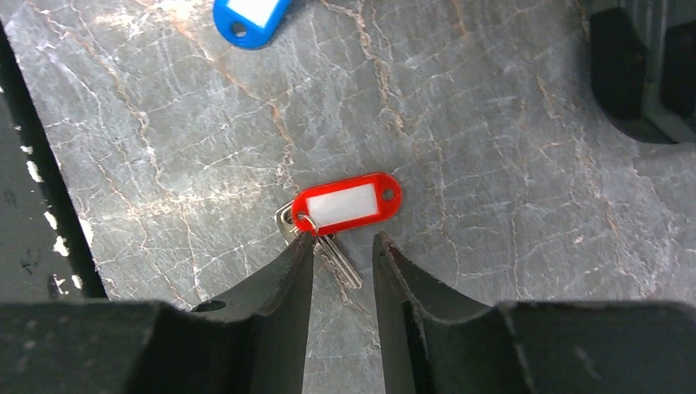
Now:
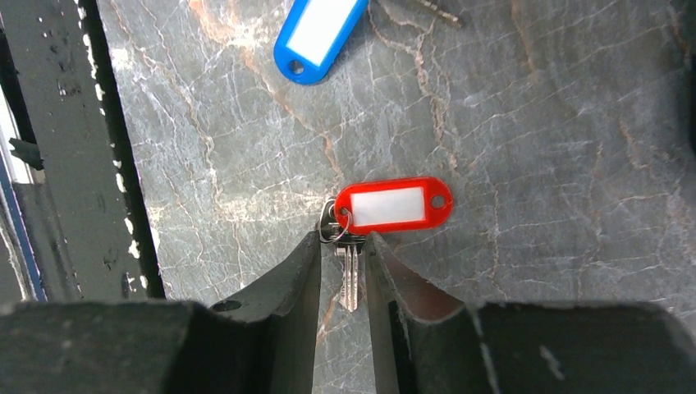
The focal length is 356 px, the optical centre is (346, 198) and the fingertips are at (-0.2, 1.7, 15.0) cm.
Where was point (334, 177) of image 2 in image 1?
[285, 145]
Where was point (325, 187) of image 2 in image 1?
[276, 157]
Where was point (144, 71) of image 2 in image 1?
[50, 39]
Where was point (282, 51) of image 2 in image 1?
[223, 11]
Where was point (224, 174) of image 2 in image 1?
[164, 152]
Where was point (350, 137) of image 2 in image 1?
[298, 104]
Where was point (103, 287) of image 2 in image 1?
[23, 295]
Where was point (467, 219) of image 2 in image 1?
[416, 176]
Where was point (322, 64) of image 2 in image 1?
[266, 26]
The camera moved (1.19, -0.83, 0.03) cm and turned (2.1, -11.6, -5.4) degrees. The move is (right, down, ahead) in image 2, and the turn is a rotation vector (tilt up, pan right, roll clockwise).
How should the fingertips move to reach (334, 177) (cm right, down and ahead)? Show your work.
Match in image 1: (285, 145)
Lens distortion: small
Without the rotation = (285, 145) rotated by (-2.1, 11.6, 5.4) degrees = (362, 157)
Shift in x = 362 − 334 = 28 px
Pixels from centre = 362 − 346 = 16 px
Depth = (focal length × move right − pixels from centre × move ahead) / shift = (356 × 1.19 − 16 × 0.03) / 28 = (423.64 − 0.48) / 28 = 423.16 / 28 = 15.1 cm
Right of the camera = (x − centre x) × depth / focal length = (334 − 346) × 15.1 / 356 = -0.5 cm
Down from the camera = (y − centre y) × depth / focal length = (177 − 198) × 15.1 / 356 = -0.9 cm
From the fingertips = (right, down, depth) − fingertips = (-0.5, -0.9, 15.1) − (-0.2, 1.7, 15.0) = (-0.3, -2.6, 0.1) cm
Between the fingers? no
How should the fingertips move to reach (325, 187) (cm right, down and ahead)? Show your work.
Match in image 1: (276, 157)
Lens distortion: small
Without the rotation = (276, 157) rotated by (-2.1, 11.6, 5.4) degrees = (352, 168)
Shift in x = 352 − 325 = 27 px
Pixels from centre = 352 − 346 = 6 px
Depth = (focal length × move right − pixels from centre × move ahead) / shift = (356 × 1.19 − 6 × 0.03) / 27 = (423.64 − 0.18) / 27 = 423.46 / 27 = 15.7 cm
Right of the camera = (x − centre x) × depth / focal length = (325 − 346) × 15.7 / 356 = -0.9 cm
Down from the camera = (y − centre y) × depth / focal length = (187 − 198) × 15.7 / 356 = -0.5 cm
From the fingertips = (right, down, depth) − fingertips = (-0.9, -0.5, 15.7) − (-0.2, 1.7, 15.0) = (-0.7, -2.2, 0.7) cm
Between the fingers? no
